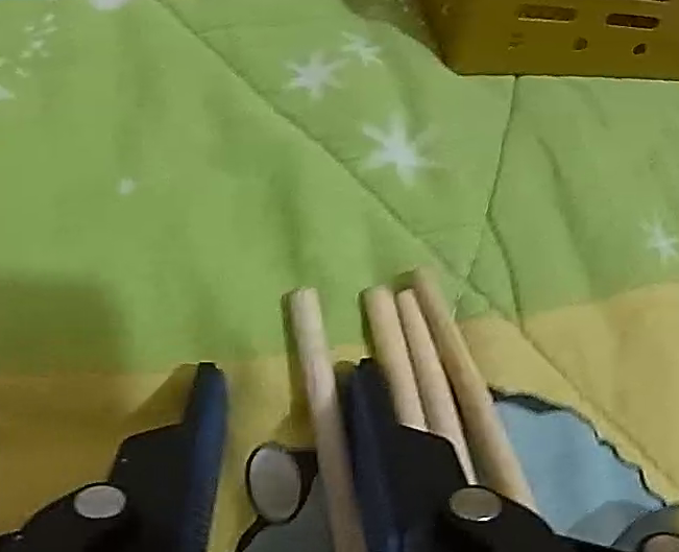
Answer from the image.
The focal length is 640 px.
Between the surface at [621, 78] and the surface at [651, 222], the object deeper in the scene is the surface at [621, 78].
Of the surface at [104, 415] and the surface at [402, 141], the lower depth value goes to the surface at [104, 415].
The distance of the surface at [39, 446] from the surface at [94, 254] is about 4.4 cm.
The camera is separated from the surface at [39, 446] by 11.3 cm.
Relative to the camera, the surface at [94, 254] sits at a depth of 13.3 cm.
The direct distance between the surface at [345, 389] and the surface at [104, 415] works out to 4.7 cm.
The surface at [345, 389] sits 12.2 cm from the camera.
